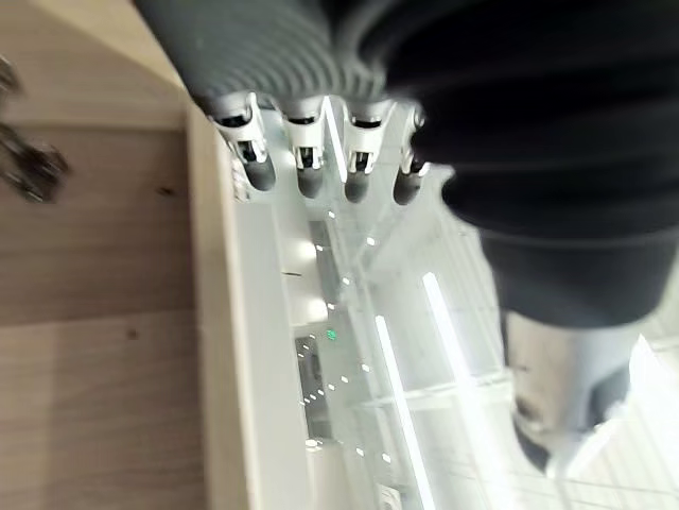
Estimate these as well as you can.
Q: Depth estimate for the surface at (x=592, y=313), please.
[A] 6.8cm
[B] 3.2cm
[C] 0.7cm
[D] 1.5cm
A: A
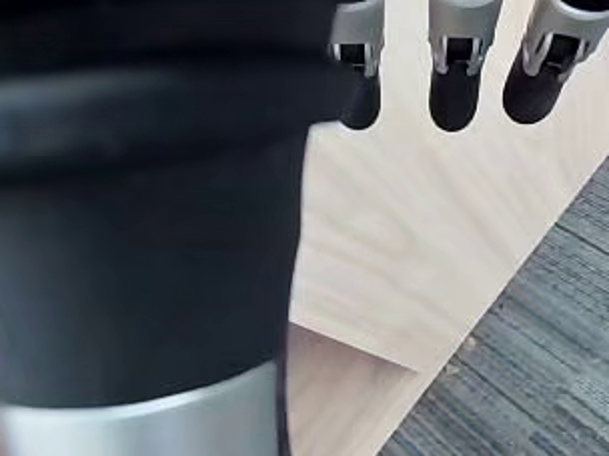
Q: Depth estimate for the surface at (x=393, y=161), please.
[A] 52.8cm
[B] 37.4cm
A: B
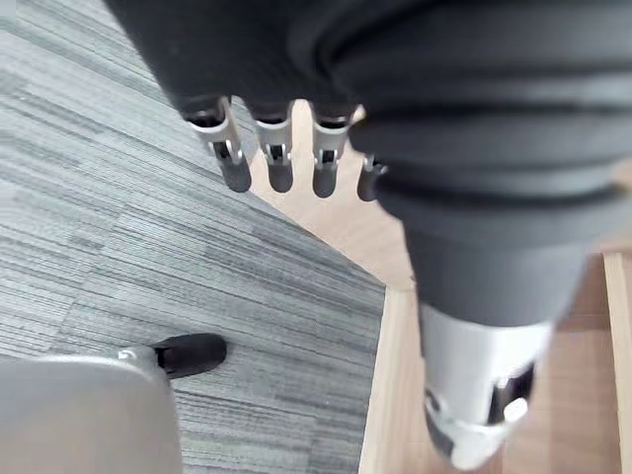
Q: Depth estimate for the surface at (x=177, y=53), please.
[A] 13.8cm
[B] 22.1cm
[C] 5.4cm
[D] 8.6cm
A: C
